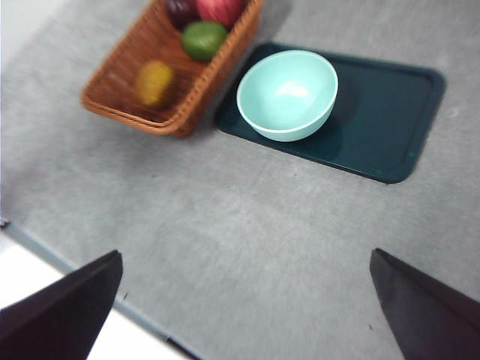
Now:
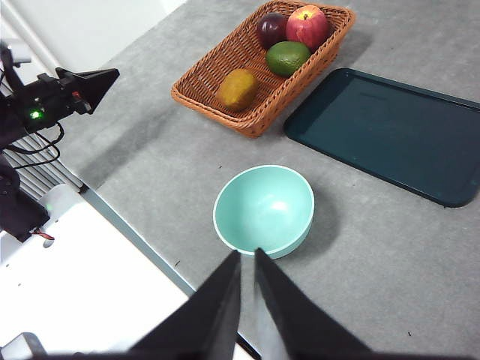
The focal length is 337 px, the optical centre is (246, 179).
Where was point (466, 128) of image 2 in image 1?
[398, 94]
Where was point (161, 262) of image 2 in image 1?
hidden
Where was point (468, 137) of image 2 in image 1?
[401, 104]
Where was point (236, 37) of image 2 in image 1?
[145, 24]
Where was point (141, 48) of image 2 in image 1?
[41, 45]
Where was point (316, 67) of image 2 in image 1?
[237, 47]
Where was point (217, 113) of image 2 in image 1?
[137, 120]
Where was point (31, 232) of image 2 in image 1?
out of view
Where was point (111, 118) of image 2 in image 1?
[22, 137]
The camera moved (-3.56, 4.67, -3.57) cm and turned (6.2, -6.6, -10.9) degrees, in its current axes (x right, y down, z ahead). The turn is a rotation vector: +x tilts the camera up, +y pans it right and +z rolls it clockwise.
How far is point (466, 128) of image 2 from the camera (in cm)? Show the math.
Same point in image 1: (398, 94)
Lens distortion: small
With the camera's turn undone = (398, 94) rotated by (-6.2, 6.6, 10.9) degrees = (455, 163)
Parallax in y = 163 - 128 = 35 px
Pixels from centre = 163 - 179 = -16 px
Depth = (focal length * move down - pixels from centre * move ahead) / parallax = (337 * 4.67 - (-16) * (-3.57)) / 35 = (1573.79 - 57.12) / 35 = 1516.67 / 35 = 43.3 cm
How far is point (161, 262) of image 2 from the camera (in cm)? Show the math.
Same point in image 1: hidden, so can't triangulate
Depth by eye ~ 44.9 cm
